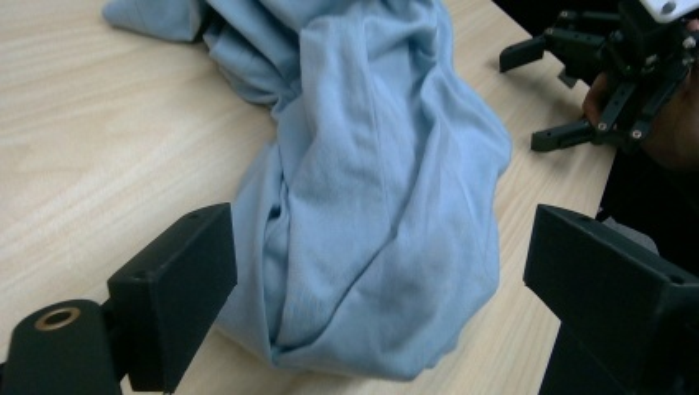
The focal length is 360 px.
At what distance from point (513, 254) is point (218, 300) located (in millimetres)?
206

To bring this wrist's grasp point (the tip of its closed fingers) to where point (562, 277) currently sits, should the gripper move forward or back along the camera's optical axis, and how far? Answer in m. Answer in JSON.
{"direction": "back", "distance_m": 0.030}

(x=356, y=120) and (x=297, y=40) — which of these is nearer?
(x=356, y=120)

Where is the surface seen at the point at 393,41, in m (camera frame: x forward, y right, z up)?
(0.148, 0.018, 0.065)

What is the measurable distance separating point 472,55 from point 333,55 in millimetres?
262

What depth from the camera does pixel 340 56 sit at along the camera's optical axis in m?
0.135

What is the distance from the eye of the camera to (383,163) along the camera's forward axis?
0.130 metres

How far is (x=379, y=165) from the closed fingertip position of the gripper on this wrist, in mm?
25

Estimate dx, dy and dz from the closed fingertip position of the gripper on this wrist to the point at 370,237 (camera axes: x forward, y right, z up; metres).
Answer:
(0.015, -0.002, -0.007)

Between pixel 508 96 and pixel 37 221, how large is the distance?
353mm

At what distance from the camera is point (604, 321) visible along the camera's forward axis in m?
0.071

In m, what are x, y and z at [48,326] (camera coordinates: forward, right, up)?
(0.057, -0.048, -0.021)

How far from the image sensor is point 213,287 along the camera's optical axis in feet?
0.271

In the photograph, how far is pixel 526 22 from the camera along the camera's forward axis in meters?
0.496

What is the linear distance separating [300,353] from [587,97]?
1.098 ft

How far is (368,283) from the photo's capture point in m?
0.125

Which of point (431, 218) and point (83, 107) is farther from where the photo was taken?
point (83, 107)

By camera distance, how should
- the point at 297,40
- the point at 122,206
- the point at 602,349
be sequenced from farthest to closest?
1. the point at 297,40
2. the point at 122,206
3. the point at 602,349

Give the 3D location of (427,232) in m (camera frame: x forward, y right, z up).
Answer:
(0.131, 0.028, -0.013)

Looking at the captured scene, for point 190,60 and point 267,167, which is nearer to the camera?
point 267,167

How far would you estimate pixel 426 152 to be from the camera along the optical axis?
0.141 meters

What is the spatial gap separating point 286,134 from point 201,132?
0.066 metres

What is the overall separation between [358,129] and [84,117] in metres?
0.137

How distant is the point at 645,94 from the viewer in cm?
26.8

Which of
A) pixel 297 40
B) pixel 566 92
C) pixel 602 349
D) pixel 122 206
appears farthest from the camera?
pixel 566 92

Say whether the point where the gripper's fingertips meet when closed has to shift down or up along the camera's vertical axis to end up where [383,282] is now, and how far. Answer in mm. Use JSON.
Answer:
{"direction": "down", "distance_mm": 22}

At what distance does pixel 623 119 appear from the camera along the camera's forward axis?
0.276 meters
